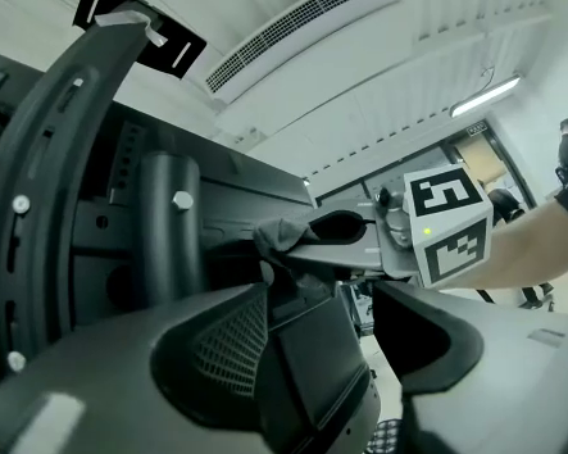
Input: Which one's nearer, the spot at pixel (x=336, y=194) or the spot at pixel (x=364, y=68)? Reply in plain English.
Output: The spot at pixel (x=364, y=68) sits closer.
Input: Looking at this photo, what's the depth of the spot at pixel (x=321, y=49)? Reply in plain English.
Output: Looks like 0.90 meters.
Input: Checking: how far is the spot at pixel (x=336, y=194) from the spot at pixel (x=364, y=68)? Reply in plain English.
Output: Looks like 2.70 meters.
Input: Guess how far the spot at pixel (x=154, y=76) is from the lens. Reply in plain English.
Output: It's about 1.10 meters away.
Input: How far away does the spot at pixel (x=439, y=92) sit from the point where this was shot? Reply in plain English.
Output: It's 1.69 meters away.
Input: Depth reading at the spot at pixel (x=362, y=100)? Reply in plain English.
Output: Maybe 1.78 meters.
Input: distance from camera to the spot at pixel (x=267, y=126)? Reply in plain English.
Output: Its depth is about 1.58 meters.
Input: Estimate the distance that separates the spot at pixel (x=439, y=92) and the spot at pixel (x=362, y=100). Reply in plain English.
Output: ~1.25 meters
